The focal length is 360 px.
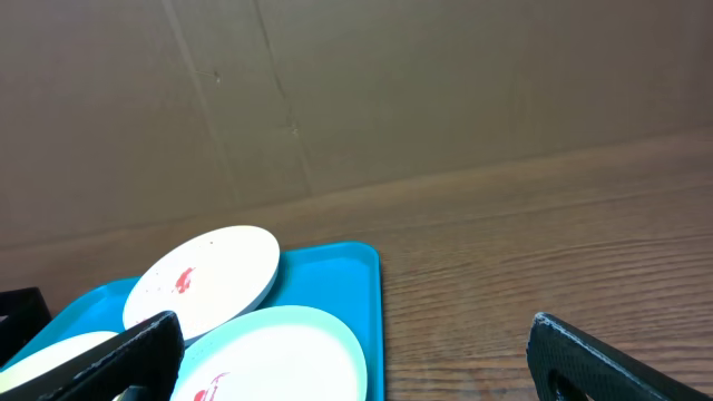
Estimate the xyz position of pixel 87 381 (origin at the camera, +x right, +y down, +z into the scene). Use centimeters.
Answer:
(-4.7, 3.2, 6.3)

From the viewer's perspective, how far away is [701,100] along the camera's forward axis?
52.0 cm

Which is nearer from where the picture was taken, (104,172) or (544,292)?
(544,292)

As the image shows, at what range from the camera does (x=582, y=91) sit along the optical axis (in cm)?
53.2

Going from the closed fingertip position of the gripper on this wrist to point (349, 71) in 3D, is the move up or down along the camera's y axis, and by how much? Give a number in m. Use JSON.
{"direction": "up", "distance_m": 0.229}

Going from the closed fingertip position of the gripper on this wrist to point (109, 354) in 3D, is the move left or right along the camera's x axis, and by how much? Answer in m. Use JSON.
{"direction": "left", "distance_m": 0.047}

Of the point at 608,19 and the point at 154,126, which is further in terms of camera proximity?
the point at 154,126

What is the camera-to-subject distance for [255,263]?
0.45 metres

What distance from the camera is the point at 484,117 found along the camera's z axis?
56.1cm

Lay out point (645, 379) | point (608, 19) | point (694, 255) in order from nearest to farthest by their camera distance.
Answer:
point (645, 379) → point (694, 255) → point (608, 19)

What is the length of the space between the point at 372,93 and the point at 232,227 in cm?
29.1

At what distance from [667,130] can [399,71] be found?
41.7 centimetres

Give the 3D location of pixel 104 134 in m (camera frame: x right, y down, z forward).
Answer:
(-0.439, -0.115, 0.632)

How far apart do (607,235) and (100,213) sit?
0.83m

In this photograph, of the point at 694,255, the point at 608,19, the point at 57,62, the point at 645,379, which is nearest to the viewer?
the point at 645,379

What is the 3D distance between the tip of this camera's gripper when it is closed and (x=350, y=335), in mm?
229

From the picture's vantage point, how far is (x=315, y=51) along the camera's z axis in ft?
1.78

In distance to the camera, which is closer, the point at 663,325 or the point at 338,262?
the point at 663,325

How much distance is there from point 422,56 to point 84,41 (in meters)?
0.53

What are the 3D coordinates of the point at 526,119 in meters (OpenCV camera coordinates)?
(0.268, -0.123, 0.557)

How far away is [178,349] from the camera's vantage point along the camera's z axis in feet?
0.31

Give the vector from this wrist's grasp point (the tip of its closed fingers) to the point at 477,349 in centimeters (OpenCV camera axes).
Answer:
(10.1, 8.7, 19.7)

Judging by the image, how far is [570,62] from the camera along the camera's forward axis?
0.52 metres

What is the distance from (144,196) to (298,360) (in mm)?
523

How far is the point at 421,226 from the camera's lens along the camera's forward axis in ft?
1.54

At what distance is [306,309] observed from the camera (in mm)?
344

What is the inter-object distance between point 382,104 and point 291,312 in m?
0.35
